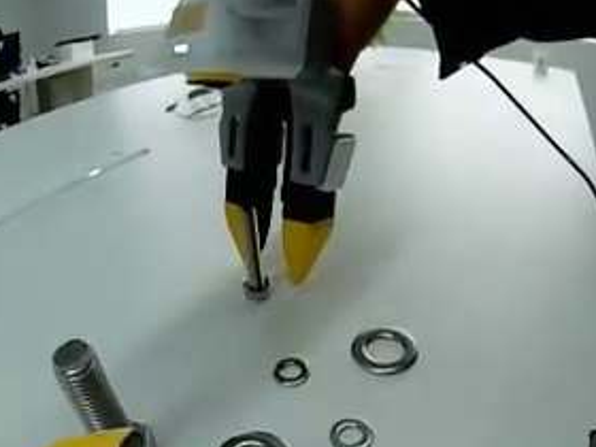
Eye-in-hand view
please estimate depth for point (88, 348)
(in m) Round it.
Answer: ~0.15 meters.
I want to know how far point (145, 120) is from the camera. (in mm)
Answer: ~784 millimeters.
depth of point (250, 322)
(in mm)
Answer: ~266 millimeters.
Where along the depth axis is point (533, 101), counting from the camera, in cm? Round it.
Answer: ~83 centimeters.
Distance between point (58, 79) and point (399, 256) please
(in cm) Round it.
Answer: ~363 centimeters.
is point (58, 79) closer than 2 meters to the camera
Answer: No.
